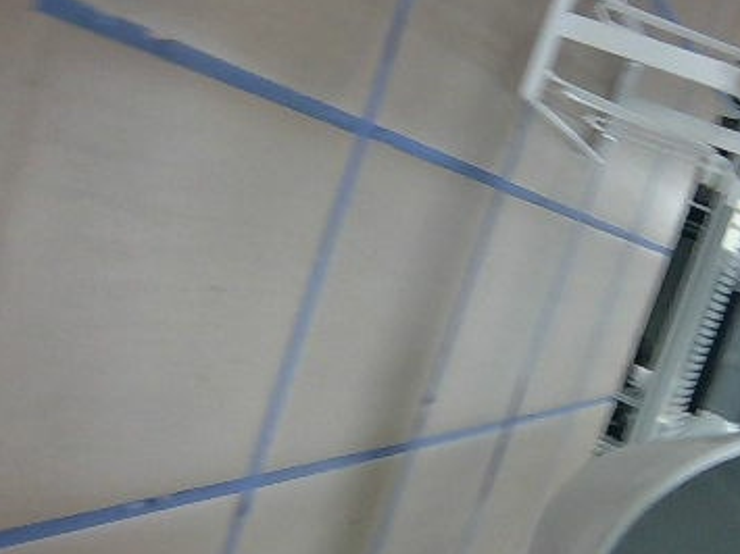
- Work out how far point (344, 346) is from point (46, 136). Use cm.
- I get 31.7 centimetres.
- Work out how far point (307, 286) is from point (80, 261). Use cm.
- I get 18.8 centimetres.
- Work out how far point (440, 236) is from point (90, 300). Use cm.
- I get 34.2 centimetres.
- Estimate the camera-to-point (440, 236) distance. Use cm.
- Approximately 74.3 centimetres.
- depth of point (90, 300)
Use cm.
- 45.6 centimetres from the camera.
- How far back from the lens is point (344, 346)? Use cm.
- Looks like 67.9 centimetres.
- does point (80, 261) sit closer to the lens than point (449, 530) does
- yep
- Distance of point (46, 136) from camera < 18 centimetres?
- nope
